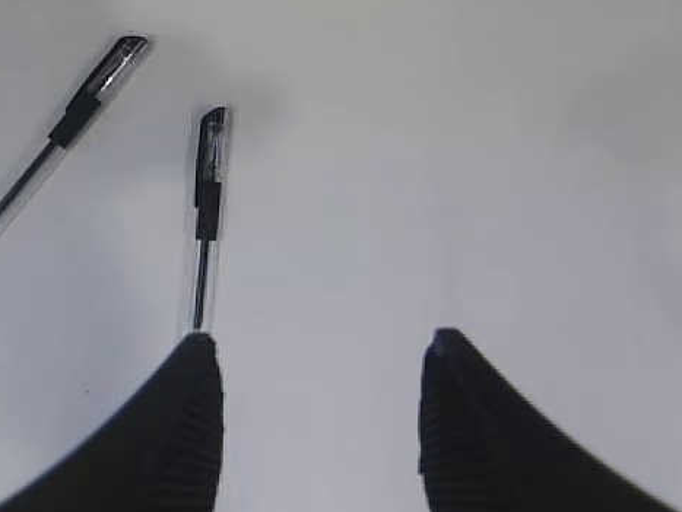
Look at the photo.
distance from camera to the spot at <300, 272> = 0.37 meters.
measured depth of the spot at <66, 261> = 0.35 meters.
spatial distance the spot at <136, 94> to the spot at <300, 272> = 0.12 meters.
